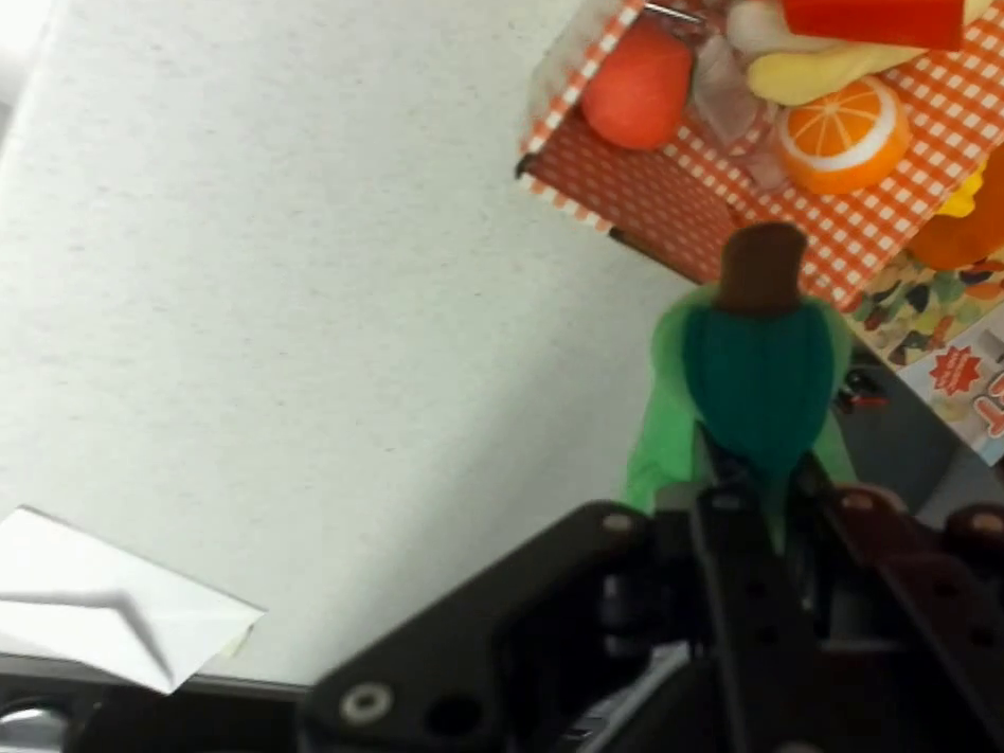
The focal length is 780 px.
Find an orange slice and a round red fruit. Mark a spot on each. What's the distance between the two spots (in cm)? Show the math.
Orange slice: at (845, 136), depth ≈ 34.9 cm
Round red fruit: at (637, 86), depth ≈ 32.7 cm
Difference across the image ≈ 9.6 cm
Depth difference = 34.9 - 32.7 = 2.2 cm
Straight-line distance = √(difference across the image² + depth difference²) = √(9.6² + 2.2²) = 9.8 cm
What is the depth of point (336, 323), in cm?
41.1
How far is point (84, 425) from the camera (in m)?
0.406
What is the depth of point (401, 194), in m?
0.380
